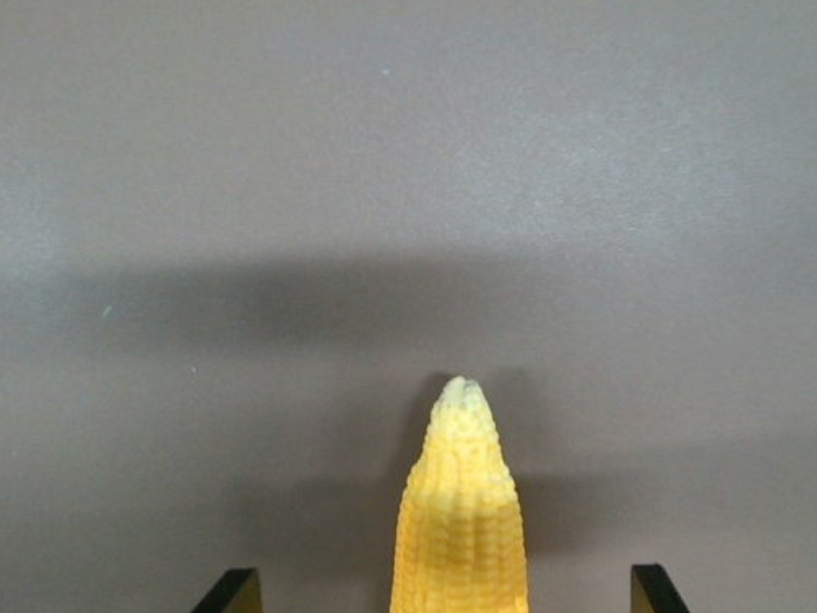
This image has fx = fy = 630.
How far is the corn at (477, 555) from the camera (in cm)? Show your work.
Actual size ~ 3.8 cm
Edges: (395, 555), (523, 555)
Size in pixels = 523 - 395 = 128 px
Depth = focal length * actual size / size in pixels = 630 * 3.8 / 128 = 18.7 cm
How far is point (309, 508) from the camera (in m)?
0.22
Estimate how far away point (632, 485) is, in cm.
22.1
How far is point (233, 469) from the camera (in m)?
0.21
